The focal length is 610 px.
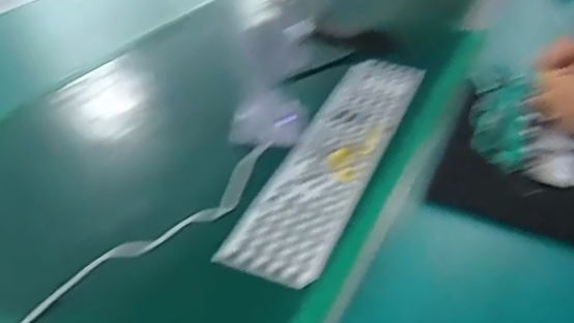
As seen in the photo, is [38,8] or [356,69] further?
[38,8]

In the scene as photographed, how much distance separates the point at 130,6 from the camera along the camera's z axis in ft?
7.076

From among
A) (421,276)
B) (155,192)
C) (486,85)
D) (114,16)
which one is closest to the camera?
(421,276)

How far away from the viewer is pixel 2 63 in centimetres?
220.4

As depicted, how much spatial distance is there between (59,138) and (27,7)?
4.313 feet

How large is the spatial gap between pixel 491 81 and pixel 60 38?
184.6 cm

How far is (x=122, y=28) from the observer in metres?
2.202

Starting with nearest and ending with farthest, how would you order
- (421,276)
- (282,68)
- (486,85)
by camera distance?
(421,276)
(486,85)
(282,68)

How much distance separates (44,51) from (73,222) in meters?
1.340

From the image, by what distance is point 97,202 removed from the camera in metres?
1.196

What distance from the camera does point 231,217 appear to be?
0.625m

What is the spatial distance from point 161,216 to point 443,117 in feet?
2.119

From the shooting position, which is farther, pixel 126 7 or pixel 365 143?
pixel 126 7

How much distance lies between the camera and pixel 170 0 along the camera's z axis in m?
2.089

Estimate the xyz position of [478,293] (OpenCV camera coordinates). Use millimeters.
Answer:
(218, 151, 699)

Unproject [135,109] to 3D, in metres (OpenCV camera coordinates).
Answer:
(-0.297, -0.103, 1.201)

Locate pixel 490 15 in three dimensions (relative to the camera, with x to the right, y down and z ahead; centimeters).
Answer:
(46.8, -33.7, 140.8)

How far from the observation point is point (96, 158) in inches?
45.11

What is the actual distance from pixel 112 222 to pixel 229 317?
0.716m

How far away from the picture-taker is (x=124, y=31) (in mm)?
2211

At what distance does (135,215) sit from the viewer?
1.238m

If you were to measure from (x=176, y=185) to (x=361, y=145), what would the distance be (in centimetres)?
57.5
